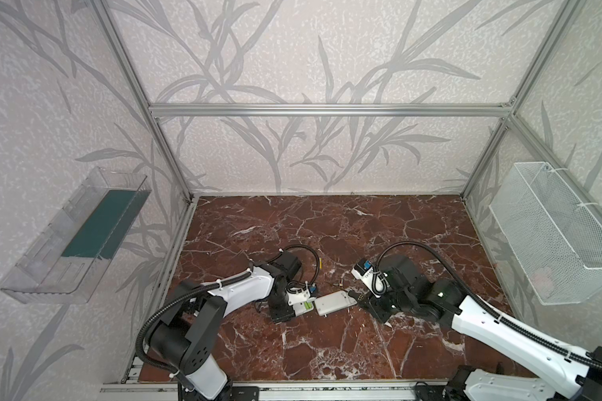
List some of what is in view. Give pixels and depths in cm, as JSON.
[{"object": "white wire mesh basket", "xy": [562, 251], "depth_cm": 65.1}]
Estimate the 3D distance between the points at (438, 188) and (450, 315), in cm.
87.9
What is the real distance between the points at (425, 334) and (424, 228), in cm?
42.4
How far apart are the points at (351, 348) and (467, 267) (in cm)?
51.3
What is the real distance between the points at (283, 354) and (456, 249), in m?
0.713
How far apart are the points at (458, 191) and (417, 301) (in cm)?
88.3
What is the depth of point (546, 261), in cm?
81.4
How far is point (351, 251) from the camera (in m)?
1.072
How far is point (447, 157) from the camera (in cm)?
116.1
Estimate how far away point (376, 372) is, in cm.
80.9
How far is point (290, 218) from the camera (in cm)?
117.1
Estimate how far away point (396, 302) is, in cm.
65.4
